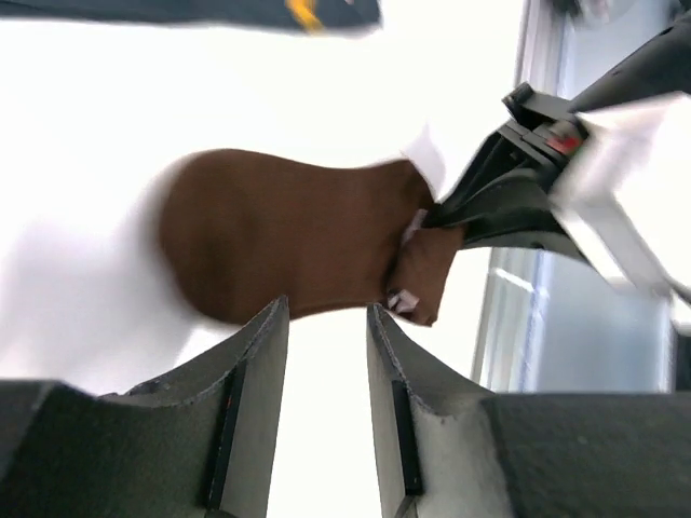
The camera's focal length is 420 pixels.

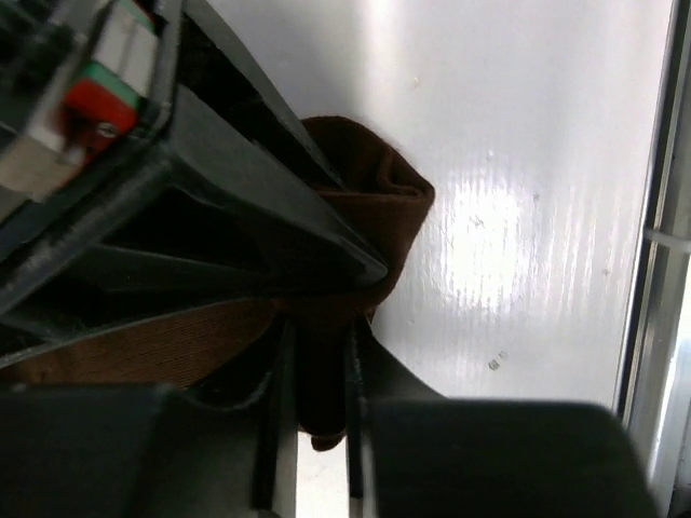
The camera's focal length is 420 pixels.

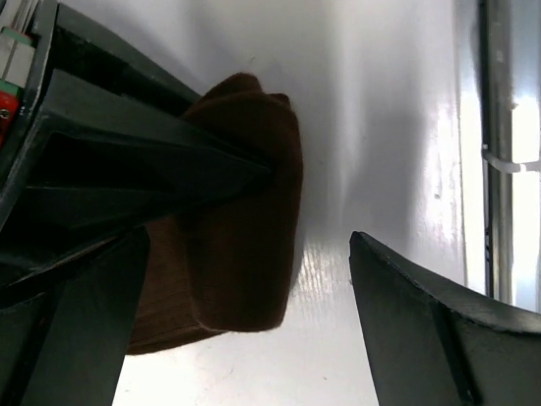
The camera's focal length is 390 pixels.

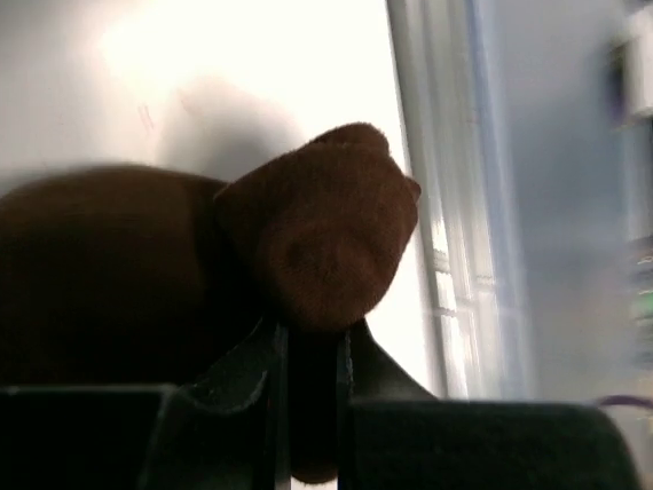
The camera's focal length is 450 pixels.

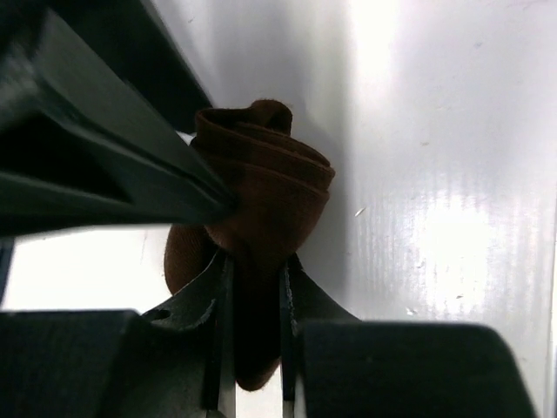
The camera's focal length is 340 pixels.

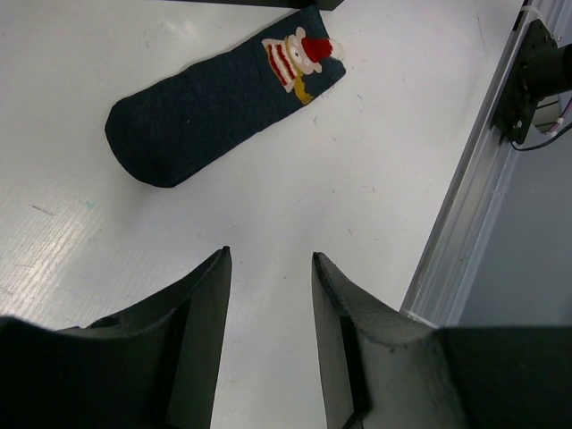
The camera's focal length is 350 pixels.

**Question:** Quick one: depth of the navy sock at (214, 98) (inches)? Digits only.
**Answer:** 12.5

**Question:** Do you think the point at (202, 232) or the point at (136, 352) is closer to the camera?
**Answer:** point at (136, 352)

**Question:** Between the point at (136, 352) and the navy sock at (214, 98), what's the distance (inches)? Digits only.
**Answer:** 11.6

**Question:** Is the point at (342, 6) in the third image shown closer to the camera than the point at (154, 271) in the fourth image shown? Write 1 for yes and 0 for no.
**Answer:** 0

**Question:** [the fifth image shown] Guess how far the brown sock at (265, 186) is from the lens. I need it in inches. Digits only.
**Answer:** 4.7

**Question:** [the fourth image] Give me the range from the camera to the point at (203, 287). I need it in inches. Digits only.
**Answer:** 4.6

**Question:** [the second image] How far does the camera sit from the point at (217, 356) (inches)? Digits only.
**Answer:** 6.2

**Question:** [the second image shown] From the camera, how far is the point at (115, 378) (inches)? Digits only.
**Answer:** 6.5

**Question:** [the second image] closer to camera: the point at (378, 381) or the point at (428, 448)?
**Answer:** point at (428, 448)

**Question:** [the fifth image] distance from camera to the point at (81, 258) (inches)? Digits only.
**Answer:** 7.7

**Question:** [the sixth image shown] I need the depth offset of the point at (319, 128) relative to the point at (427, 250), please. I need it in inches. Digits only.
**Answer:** -3.0

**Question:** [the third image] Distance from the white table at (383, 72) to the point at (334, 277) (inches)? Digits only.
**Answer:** 3.5

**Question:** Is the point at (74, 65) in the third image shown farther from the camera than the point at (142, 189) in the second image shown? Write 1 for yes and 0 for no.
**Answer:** 1

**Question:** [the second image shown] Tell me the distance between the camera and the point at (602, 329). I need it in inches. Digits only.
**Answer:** 6.0

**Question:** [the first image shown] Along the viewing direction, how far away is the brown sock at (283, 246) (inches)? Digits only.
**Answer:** 8.7

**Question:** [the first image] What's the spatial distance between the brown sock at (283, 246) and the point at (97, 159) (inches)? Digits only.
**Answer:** 3.6

